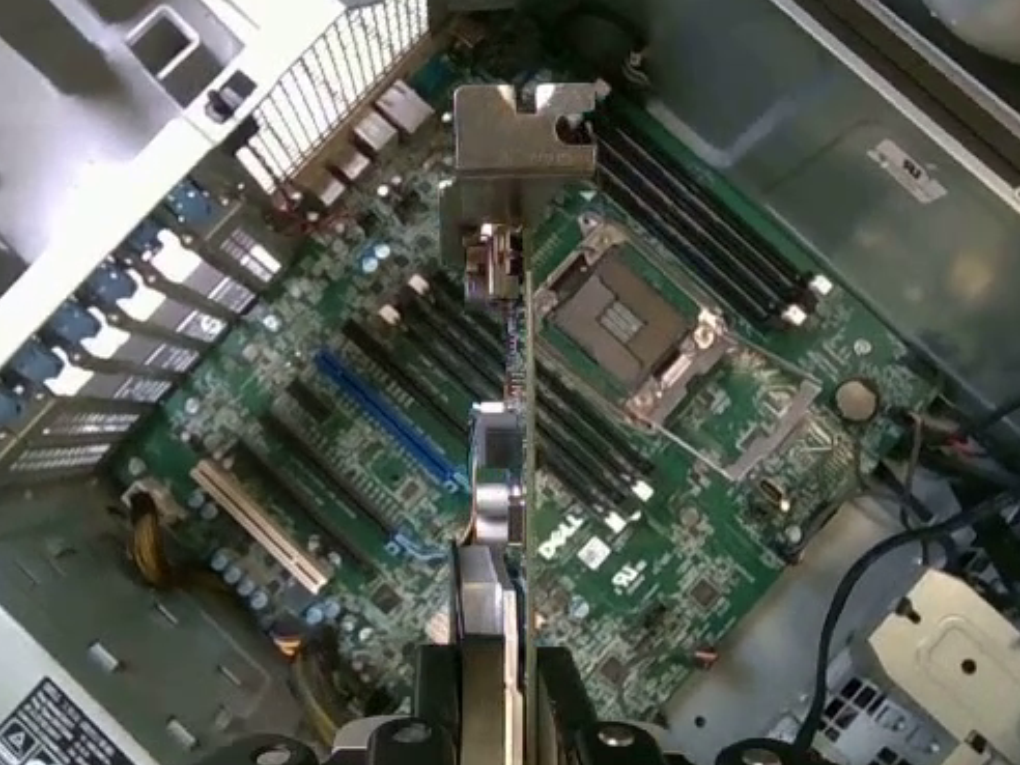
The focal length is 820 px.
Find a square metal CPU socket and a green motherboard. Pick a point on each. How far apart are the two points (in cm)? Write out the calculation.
Square metal CPU socket: pixel (622, 322), depth ≈ 41.1 cm
Green motherboard: pixel (332, 401), depth ≈ 41.3 cm
Gap across the image ≈ 15.1 cm
Depth gap = 41.3 - 41.1 = 0.2 cm
Total distance = sqrt(gap across the image^2 + depth gap^2) = sqrt(15.1^2 + 0.2^2) = 15.1 cm
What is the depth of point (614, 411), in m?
0.406
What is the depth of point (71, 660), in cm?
26.9
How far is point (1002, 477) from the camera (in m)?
0.396
